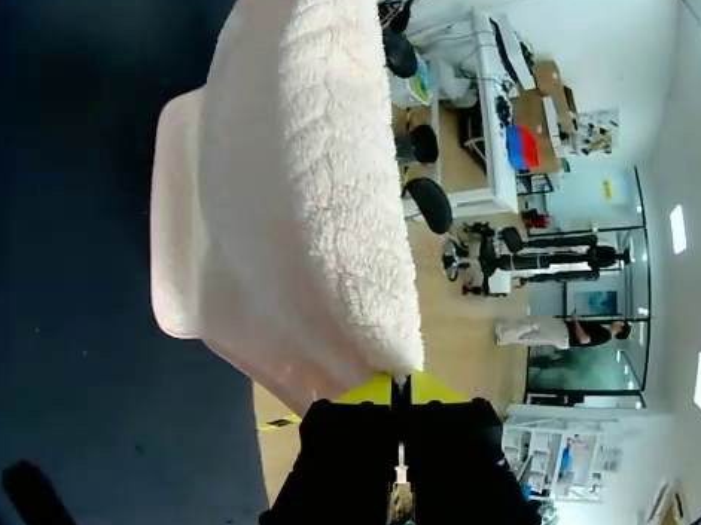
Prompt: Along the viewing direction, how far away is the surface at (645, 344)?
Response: About 285.0 cm

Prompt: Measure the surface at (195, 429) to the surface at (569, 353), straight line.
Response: About 496.8 cm

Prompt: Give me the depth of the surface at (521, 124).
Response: About 226.3 cm

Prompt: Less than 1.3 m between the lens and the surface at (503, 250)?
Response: No

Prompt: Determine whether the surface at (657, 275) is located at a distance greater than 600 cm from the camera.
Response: No

